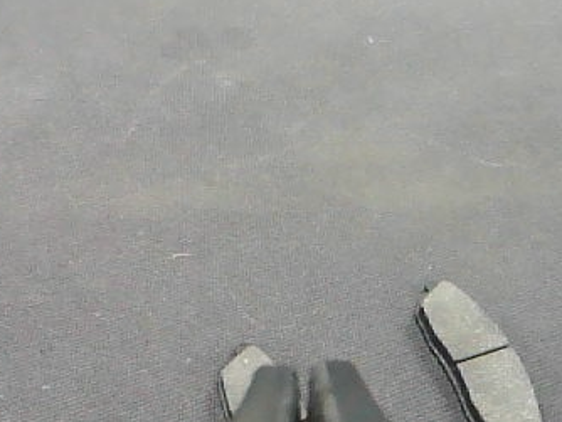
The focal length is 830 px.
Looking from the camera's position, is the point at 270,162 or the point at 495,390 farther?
the point at 270,162

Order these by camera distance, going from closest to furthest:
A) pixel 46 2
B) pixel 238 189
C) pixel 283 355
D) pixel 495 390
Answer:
pixel 495 390
pixel 283 355
pixel 238 189
pixel 46 2

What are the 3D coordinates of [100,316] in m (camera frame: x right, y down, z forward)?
(-0.095, 0.056, 0.440)

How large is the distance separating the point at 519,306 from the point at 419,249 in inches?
2.52

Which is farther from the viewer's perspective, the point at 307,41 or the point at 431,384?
the point at 307,41

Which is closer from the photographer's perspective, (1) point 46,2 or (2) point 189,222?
(2) point 189,222

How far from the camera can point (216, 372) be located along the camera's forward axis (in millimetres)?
417

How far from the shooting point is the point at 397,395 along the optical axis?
40.9cm

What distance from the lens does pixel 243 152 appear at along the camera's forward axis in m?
0.532

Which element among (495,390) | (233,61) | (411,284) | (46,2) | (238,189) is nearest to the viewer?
(495,390)

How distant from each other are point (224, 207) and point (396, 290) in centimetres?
11.5

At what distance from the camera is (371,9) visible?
0.657 m

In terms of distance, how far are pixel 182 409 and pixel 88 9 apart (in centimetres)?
36.2

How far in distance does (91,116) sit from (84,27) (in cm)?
10.7

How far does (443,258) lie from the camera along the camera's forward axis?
0.474m

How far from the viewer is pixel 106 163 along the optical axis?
1.712 feet

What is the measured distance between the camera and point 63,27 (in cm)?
62.7

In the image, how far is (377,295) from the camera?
1.488ft

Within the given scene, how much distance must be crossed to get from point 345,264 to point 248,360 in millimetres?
90

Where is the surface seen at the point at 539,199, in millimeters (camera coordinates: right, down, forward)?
(159, -7, 509)

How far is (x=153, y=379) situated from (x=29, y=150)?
19.2cm

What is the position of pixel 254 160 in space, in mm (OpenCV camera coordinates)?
(-17, -32, 527)

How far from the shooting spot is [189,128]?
548mm
